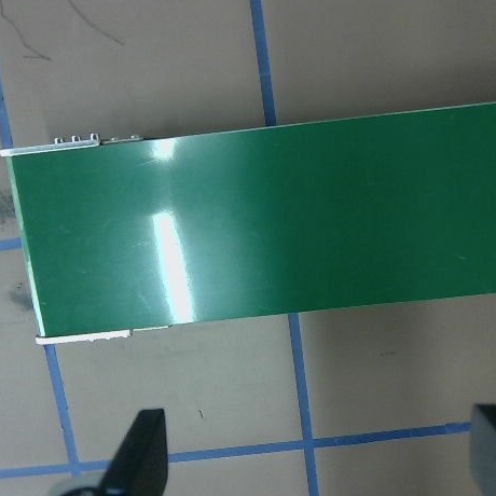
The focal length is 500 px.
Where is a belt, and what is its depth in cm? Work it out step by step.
Location: (316, 226)
Endpoints: (310, 123), (330, 309)
Size in the image = √((330 − 310)² + (309 − 123)²) = 187 px
True size ≈ 15.0 cm
Distance from the camera = focal length × true size / size in the image = 500 × 15.0 / 187 = 40.1 cm
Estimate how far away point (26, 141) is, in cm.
45.9
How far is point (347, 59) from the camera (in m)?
0.44
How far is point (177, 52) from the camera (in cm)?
44.4
